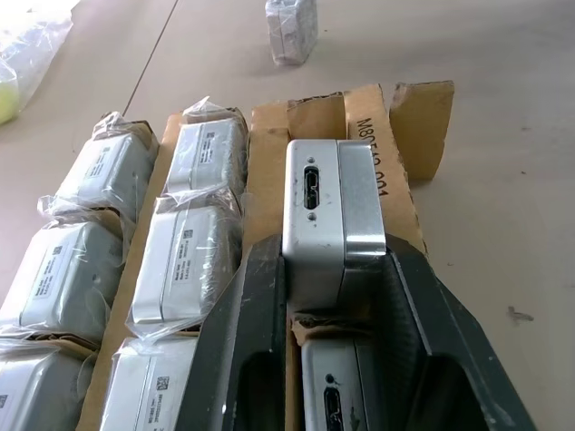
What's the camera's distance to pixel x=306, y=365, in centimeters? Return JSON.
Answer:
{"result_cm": 8.4}
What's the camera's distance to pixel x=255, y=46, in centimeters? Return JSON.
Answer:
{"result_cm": 27.4}
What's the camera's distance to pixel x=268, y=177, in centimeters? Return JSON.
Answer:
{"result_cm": 14.1}
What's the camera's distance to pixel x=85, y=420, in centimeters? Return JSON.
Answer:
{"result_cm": 9.6}
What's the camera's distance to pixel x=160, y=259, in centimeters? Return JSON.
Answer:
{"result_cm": 11.1}
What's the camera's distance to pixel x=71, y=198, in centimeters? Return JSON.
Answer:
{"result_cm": 13.4}
